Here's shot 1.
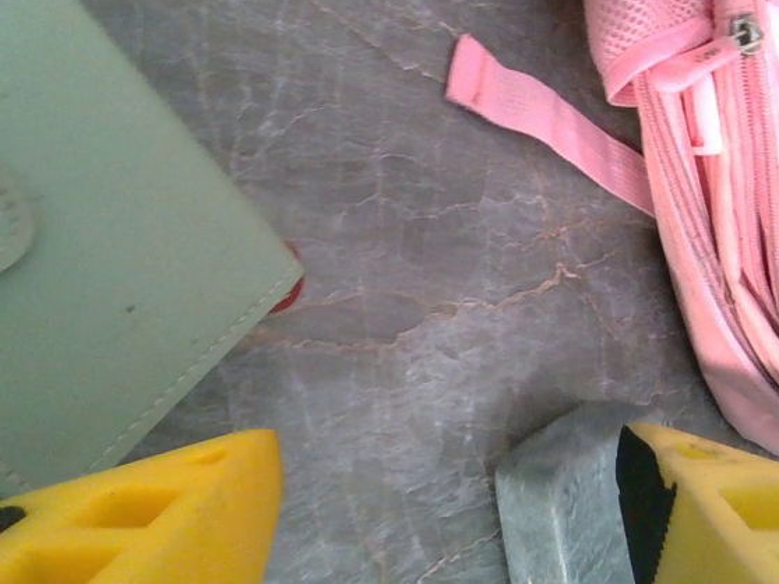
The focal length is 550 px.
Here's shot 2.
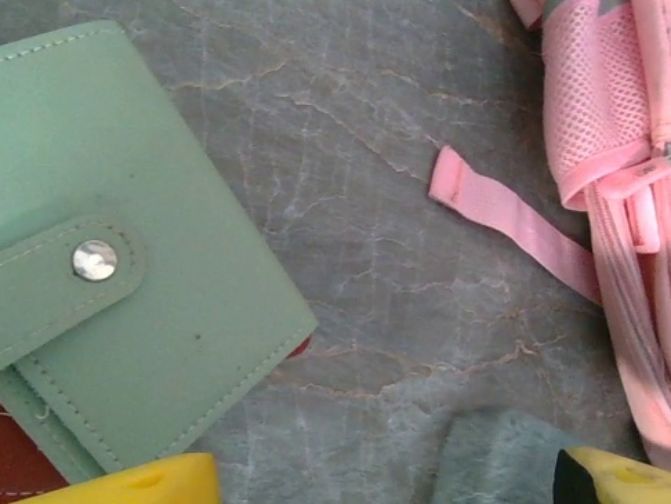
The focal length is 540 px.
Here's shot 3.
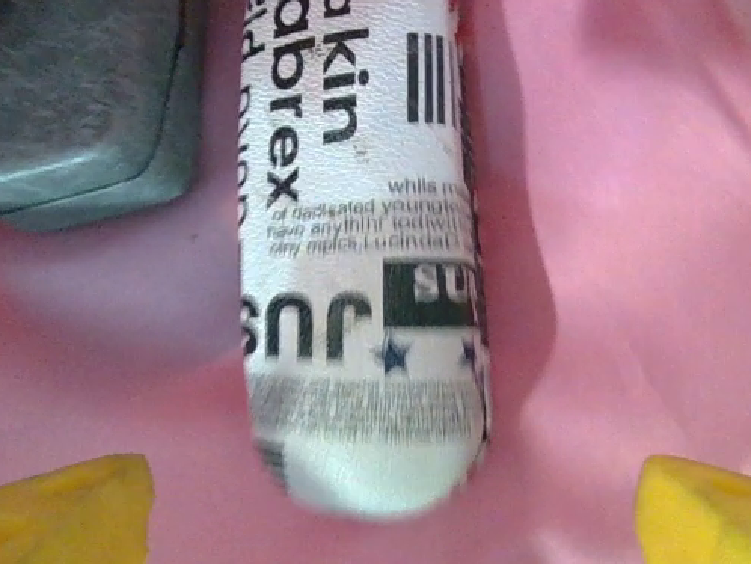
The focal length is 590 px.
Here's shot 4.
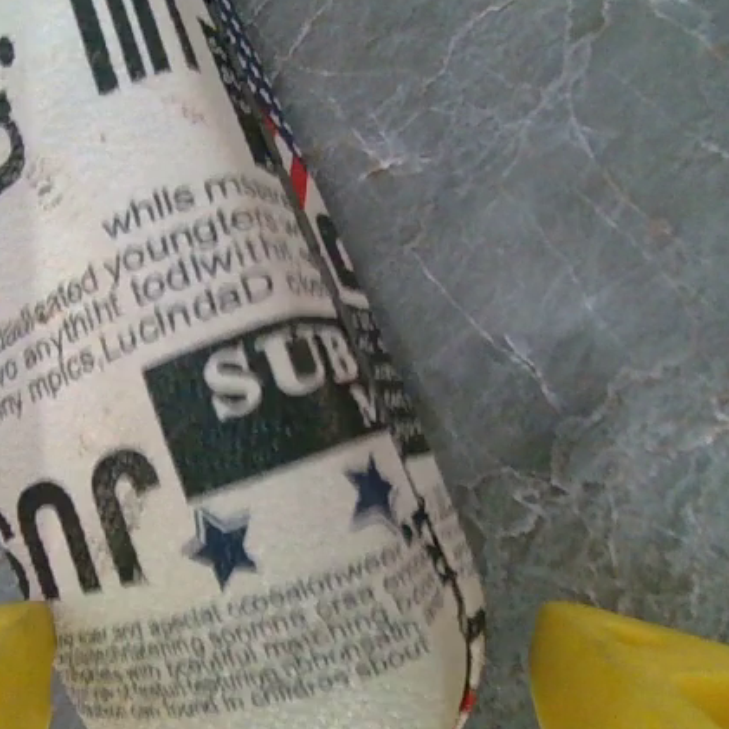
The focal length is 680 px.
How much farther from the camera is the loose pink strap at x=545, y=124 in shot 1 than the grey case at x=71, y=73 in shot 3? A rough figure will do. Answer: 56 mm
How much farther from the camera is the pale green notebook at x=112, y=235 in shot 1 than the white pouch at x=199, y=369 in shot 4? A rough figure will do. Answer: 28 mm
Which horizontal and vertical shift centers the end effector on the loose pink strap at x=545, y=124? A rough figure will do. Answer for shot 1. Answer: Right by 38 mm; up by 23 mm
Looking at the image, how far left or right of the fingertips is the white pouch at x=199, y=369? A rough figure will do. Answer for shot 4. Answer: Left by 12 mm
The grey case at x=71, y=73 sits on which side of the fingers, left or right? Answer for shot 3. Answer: Left
